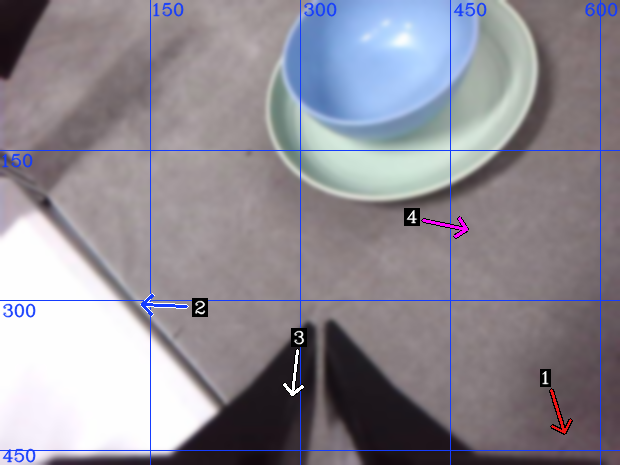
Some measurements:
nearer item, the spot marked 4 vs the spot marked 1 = the spot marked 1
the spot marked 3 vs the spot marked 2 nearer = the spot marked 3
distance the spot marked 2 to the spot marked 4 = 10.0 inches
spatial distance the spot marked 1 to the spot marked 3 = 8.8 inches
